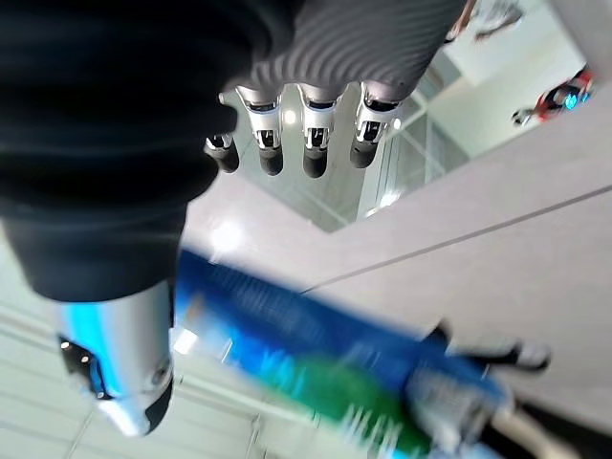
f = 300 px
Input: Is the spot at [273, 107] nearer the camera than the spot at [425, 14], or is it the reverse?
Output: The spot at [425, 14].
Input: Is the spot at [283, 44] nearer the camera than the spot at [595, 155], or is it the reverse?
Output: The spot at [283, 44].
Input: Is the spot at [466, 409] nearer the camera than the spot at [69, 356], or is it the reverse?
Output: The spot at [69, 356].
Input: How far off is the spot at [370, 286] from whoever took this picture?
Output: Roughly 92.1 centimeters.
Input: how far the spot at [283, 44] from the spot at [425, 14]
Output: Roughly 3.3 centimeters.
